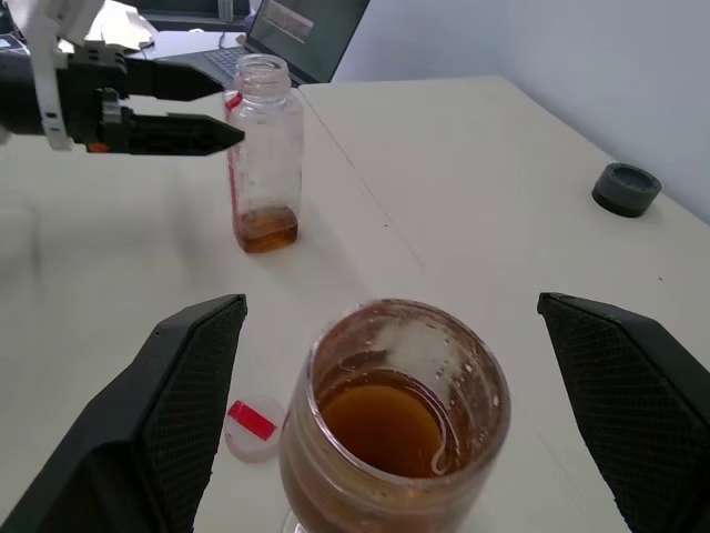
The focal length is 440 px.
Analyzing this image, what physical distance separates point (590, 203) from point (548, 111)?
28.4cm

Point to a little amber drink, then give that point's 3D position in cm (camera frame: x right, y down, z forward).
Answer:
(267,231), at (-7.3, -3.0, 39.0)

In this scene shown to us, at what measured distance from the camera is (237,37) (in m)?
1.10

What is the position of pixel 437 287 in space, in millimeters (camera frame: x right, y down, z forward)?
(80, 19, 399)

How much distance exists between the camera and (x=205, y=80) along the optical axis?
37.8cm

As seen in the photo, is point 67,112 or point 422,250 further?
point 422,250

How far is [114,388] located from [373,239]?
1.248 ft

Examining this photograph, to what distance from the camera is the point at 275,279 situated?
381 millimetres

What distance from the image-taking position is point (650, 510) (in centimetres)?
6.6

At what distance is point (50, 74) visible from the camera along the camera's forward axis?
26.1cm

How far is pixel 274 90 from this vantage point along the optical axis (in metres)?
0.31

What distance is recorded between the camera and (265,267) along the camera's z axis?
38.9cm

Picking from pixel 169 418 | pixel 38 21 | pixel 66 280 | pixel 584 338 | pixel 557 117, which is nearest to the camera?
pixel 169 418

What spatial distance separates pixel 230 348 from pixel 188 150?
0.843ft

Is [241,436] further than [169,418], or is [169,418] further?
[241,436]

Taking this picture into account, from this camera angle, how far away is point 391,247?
1.416 ft

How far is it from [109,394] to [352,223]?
39.3 cm

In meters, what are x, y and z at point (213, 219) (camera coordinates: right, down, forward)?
(-0.132, -0.045, 0.424)
